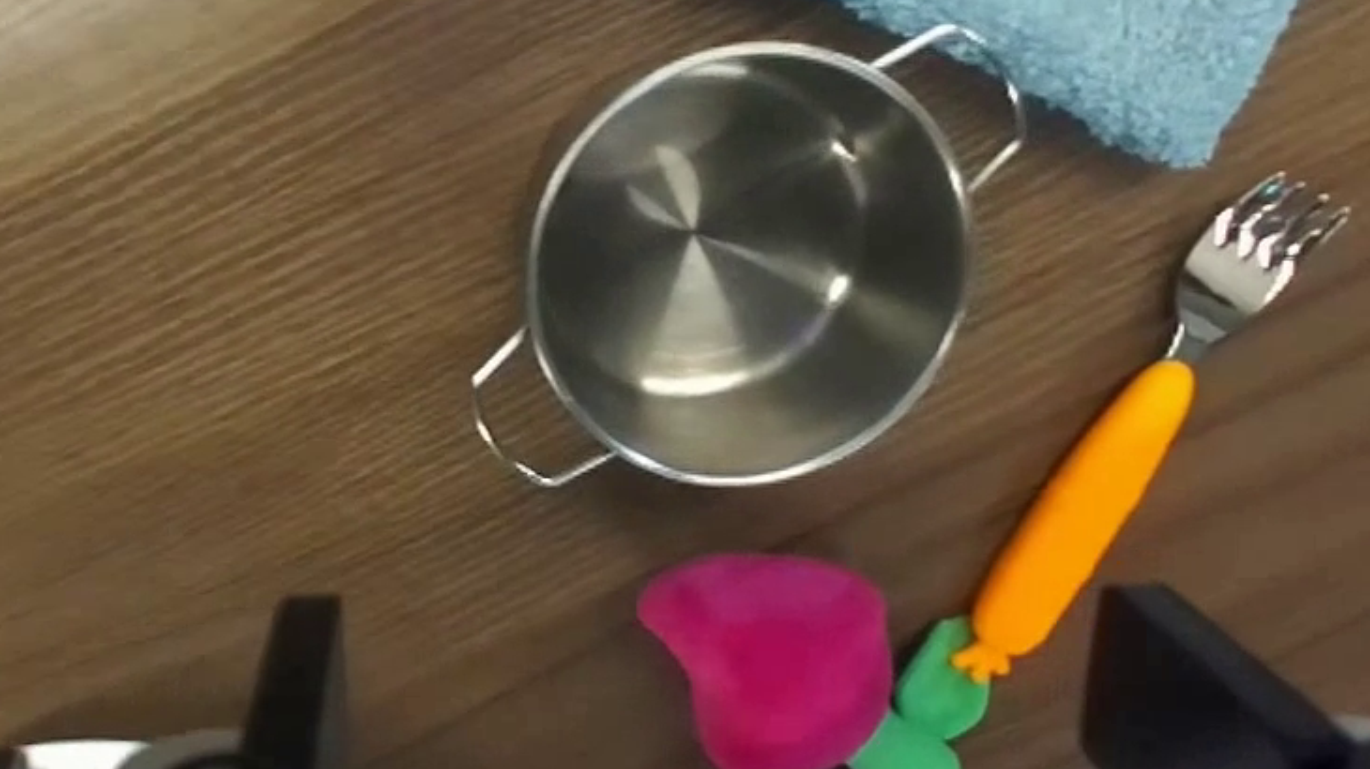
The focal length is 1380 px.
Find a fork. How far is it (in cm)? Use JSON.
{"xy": [1080, 514], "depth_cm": 38.3}
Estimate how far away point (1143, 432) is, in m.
0.374
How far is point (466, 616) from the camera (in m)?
0.401
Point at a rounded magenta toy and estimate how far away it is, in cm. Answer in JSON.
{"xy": [776, 664], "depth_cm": 35.3}
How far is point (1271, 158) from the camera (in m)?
0.360
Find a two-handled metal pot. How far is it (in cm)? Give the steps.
Position in the image: (747, 261)
Opposite edges: (547, 181), (953, 332)
Apparent size = √((953 - 547)² + (332 - 181)²) = 433 px
Real size ≈ 10.7 cm
Depth = focal length · real size / apparent size = 1380 · 10.7 / 433 = 34.1 cm
